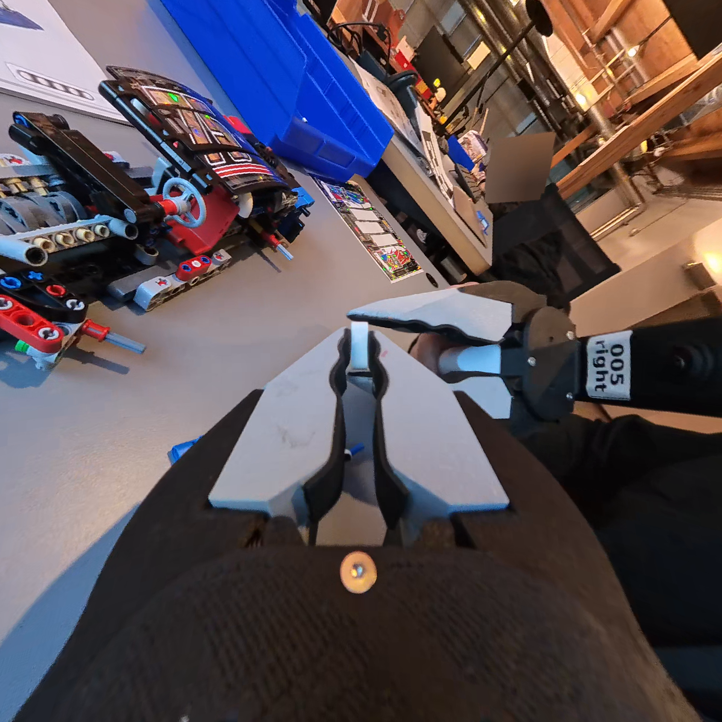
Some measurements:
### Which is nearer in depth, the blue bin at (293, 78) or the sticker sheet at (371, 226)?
The blue bin.

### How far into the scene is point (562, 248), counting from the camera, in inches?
46.2 inches.

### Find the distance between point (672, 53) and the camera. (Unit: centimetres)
359.2 centimetres.

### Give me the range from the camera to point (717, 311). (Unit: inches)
150.0 inches.

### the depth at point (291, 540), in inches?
2.2 inches.

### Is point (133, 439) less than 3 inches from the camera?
Nope.

